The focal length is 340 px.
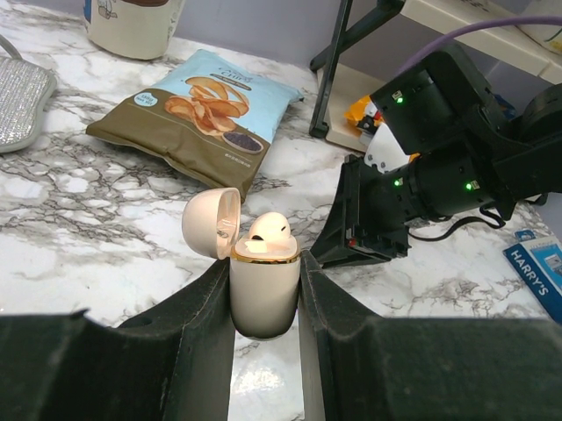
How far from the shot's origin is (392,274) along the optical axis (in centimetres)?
44.8

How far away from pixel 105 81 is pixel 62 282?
302 mm

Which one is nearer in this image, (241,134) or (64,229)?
(64,229)

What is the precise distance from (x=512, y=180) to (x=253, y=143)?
0.942 ft

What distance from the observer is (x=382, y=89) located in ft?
0.86

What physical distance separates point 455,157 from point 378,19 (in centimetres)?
27.4

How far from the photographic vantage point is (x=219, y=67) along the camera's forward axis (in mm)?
524

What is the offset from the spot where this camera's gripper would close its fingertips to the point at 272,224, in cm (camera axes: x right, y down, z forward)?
(0.2, -1.5, -1.7)

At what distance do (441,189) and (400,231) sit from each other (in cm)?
8.3

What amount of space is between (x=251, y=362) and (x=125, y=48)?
0.46 meters

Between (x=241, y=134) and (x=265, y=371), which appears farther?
(x=241, y=134)

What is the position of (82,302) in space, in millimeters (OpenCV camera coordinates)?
(-174, 76, 295)

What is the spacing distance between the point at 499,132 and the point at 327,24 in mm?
512

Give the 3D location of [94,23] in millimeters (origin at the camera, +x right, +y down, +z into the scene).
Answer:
(-264, -268, 475)

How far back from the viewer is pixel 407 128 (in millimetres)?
264

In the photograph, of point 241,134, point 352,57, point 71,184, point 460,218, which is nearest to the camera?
point 71,184

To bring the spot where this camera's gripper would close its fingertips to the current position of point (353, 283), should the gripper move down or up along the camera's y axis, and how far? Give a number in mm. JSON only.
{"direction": "down", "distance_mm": 65}

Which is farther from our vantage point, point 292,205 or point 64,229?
point 292,205

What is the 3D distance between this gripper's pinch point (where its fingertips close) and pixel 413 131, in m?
0.17

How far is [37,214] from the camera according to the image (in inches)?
12.84

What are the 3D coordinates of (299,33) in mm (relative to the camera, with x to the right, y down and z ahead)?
(30, -346, 653)

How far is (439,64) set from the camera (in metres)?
0.24

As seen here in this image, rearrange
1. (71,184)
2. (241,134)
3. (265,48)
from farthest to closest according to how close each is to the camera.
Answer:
(265,48), (241,134), (71,184)

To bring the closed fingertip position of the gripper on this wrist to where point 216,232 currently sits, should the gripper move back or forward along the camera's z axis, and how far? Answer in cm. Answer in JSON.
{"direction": "back", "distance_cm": 3.3}

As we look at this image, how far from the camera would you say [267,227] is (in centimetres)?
13.1

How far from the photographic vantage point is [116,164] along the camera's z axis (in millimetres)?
393

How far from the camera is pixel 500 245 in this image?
1.892 ft
